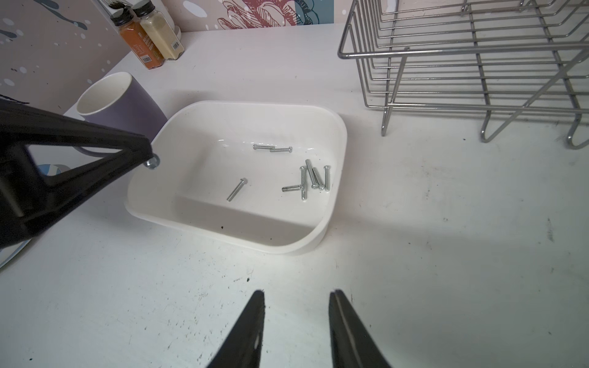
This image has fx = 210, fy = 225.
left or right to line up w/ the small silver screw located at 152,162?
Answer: left
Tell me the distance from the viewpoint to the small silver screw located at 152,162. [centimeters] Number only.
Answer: 15.2
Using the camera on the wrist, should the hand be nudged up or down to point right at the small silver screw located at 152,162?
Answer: up
